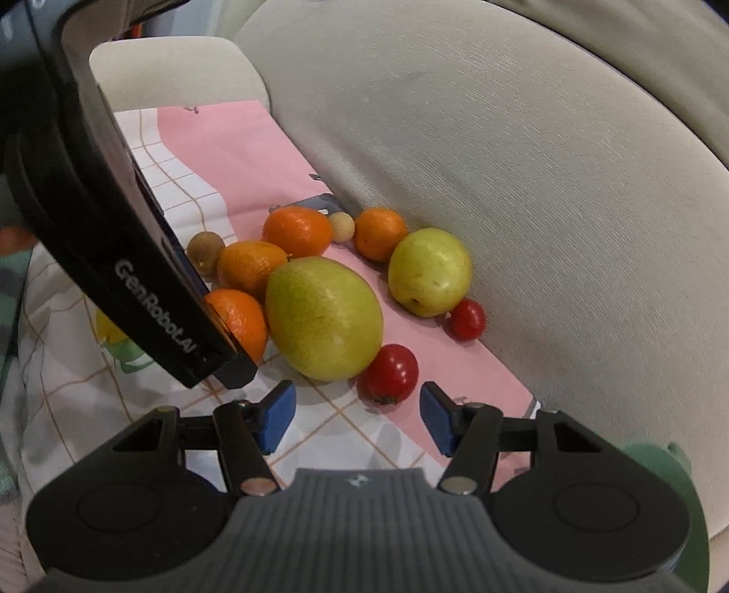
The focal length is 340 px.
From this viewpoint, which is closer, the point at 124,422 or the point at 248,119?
the point at 124,422

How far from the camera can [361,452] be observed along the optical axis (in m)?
0.173

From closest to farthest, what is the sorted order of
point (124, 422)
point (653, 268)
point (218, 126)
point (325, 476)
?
point (325, 476), point (124, 422), point (653, 268), point (218, 126)

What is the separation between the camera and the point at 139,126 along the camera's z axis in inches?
11.00

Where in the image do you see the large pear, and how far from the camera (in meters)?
(323,318), 0.178 meters

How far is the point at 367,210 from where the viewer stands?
299mm

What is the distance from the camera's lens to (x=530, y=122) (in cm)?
23.0

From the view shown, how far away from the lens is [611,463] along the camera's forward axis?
5.4cm

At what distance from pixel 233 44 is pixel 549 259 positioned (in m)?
0.576

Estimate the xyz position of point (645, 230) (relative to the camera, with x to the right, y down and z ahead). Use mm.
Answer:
(220, -63, 190)

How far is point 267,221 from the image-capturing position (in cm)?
26.1

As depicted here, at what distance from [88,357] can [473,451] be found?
0.683 ft

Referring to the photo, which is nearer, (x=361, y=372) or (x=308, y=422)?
(x=308, y=422)

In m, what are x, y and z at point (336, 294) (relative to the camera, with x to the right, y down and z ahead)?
(-0.013, -0.010, 0.183)

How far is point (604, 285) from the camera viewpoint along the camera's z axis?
8.50 inches

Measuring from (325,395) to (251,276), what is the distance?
0.288 feet

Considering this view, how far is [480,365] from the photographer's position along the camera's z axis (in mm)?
252

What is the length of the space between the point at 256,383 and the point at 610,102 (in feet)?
1.141
